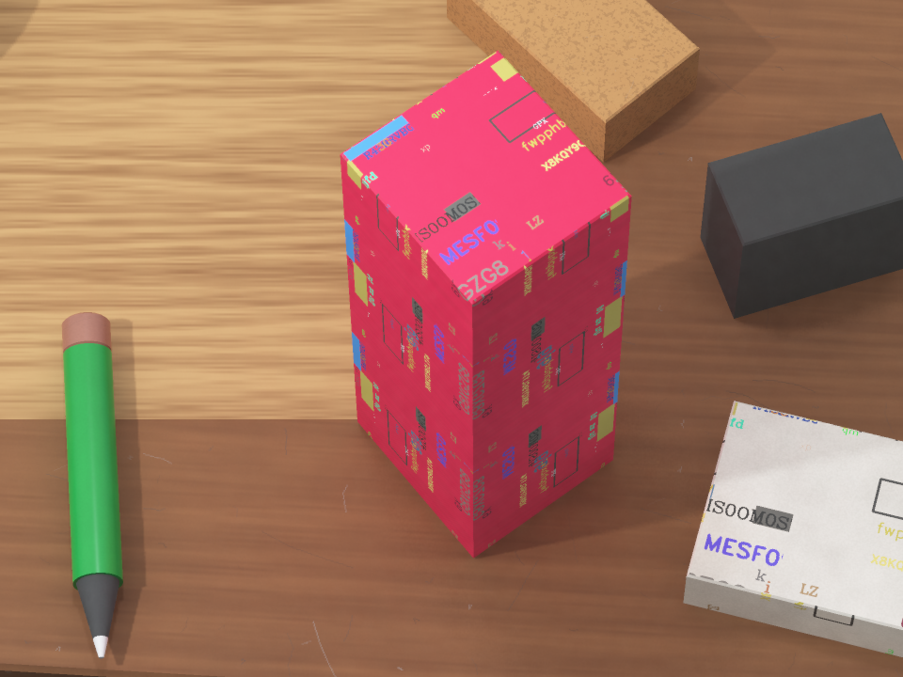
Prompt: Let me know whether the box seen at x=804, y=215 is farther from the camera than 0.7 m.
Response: Yes.

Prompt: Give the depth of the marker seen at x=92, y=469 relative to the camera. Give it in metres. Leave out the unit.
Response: 1.39

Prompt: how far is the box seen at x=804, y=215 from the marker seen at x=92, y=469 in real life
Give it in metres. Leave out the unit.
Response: 0.28

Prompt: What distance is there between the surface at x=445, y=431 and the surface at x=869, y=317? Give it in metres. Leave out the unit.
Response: 0.20

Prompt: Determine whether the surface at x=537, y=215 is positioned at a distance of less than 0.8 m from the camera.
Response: No.

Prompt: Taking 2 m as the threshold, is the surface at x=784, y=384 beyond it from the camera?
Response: No.

